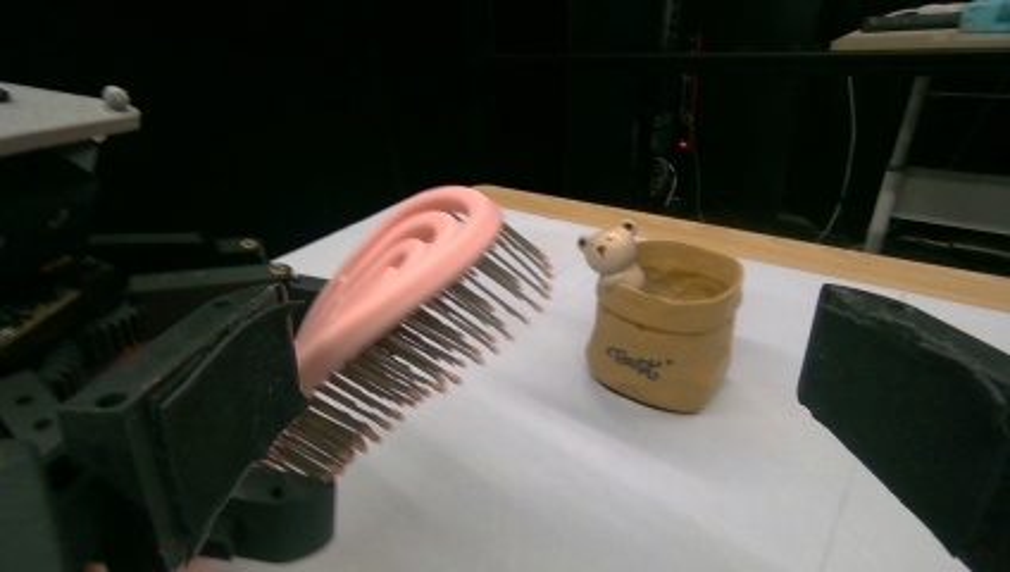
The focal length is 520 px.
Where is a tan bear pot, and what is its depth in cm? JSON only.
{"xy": [661, 334], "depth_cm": 27.0}
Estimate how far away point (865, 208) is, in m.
1.507
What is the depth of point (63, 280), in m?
0.144
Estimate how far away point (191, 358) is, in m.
0.064
